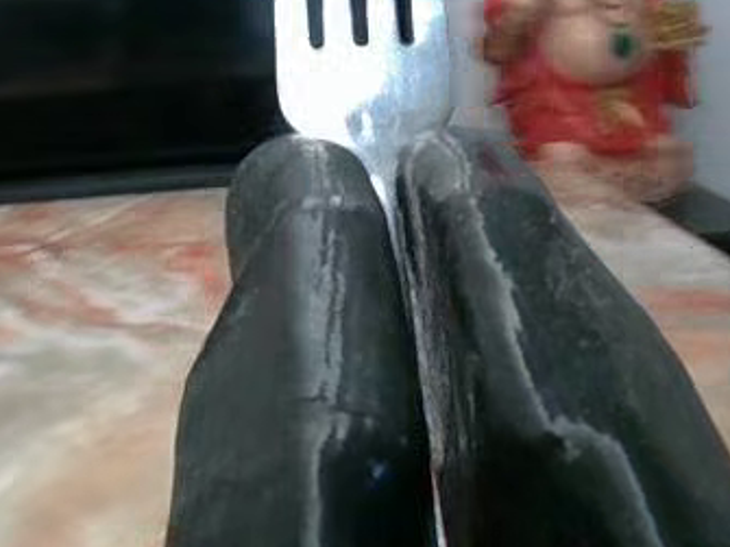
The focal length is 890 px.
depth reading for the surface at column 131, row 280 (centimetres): 67.7
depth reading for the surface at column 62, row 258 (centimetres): 73.2
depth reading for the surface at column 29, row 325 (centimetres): 59.7
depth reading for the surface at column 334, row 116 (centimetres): 10.6
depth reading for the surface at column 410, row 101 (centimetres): 10.7
